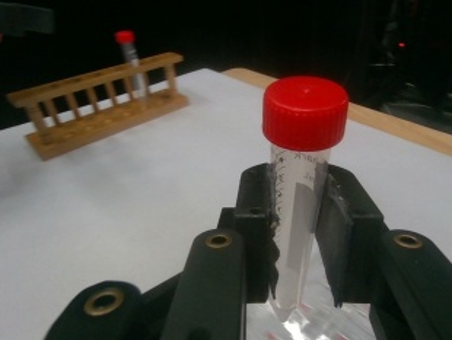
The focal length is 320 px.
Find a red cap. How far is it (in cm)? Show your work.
Position in the image: (305, 99)
Edges: (264, 110), (346, 116)
Size in the image = √((346 − 264)² + (116 − 110)²) = 82 px
Actual size ≈ 1.7 cm
Depth = focal length × actual size ÷ size in the image = 320 × 1.7 ÷ 82 = 6.6 cm
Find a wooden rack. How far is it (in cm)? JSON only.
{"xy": [60, 134], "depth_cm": 44.9}
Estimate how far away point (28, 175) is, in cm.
39.6
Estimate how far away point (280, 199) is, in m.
0.082
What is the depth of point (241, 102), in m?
0.557
